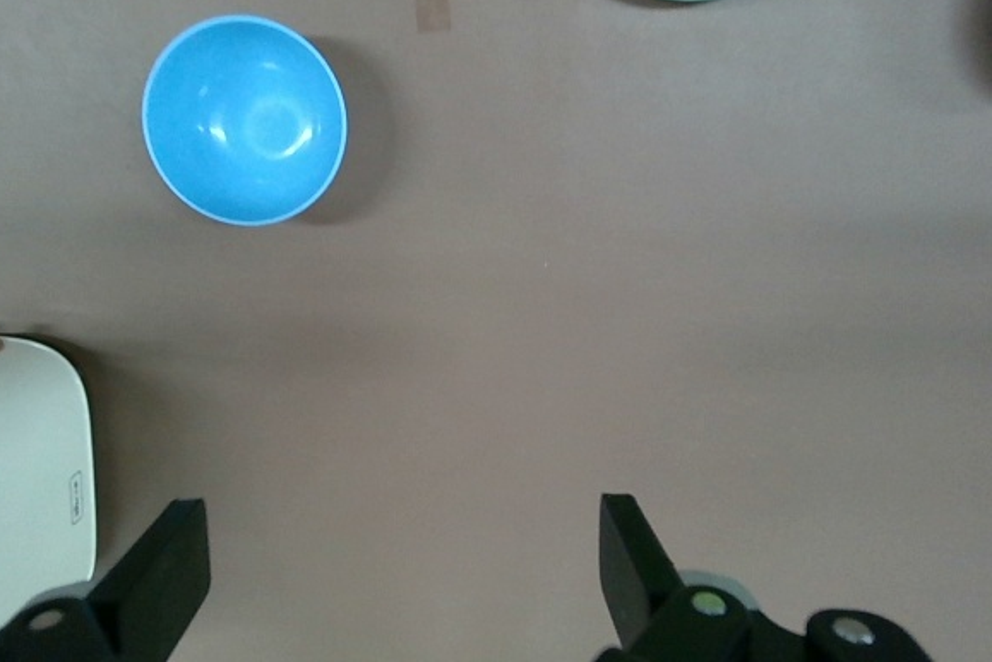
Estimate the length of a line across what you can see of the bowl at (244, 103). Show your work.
True size: about 13.6 cm
Edge pixels: (245, 16), (245, 225)
Apparent size = 225 - 16 = 209 px
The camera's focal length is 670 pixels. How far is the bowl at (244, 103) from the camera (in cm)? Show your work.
Distance = focal length * true size / apparent size = 670 * 13.6 / 209 = 43.6 cm
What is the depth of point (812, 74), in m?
0.469
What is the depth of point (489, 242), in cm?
49.9
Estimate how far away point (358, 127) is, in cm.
48.6
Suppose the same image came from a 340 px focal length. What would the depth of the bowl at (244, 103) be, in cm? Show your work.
Distance = focal length * true size / apparent size = 340 * 13.6 / 209 = 22.1 cm
